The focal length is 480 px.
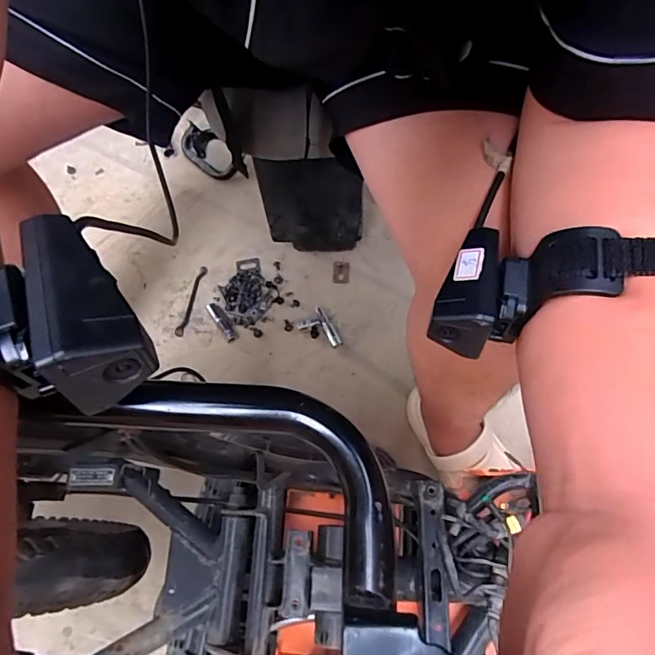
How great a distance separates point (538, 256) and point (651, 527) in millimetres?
134

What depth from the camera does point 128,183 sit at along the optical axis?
949 mm

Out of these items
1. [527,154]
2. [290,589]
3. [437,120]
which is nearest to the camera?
[527,154]

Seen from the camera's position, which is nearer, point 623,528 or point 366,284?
point 623,528

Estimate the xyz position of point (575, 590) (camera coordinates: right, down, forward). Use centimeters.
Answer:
(6.5, 6.9, 12.5)

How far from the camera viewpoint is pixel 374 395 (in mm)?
795

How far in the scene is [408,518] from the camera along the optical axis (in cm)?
52.6

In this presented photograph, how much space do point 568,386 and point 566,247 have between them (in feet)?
0.225

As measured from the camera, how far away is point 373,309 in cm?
84.5

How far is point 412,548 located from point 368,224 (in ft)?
1.943

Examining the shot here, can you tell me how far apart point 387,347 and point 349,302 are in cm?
10.6

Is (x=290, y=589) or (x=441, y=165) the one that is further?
(x=290, y=589)

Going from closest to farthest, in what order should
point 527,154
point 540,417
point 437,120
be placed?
point 540,417 < point 527,154 < point 437,120

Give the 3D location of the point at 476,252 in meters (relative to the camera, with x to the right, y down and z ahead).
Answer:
(0.079, -0.040, 0.253)

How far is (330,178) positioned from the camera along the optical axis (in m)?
0.691

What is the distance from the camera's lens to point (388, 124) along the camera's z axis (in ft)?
1.190

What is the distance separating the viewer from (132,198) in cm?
93.8

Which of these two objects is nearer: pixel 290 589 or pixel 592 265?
pixel 592 265

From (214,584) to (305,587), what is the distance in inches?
3.53

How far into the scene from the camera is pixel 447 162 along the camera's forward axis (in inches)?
13.18

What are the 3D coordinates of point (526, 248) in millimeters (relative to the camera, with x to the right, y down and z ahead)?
(106, -42, 255)

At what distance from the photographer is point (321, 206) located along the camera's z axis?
0.762m

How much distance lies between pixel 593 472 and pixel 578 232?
0.113 metres
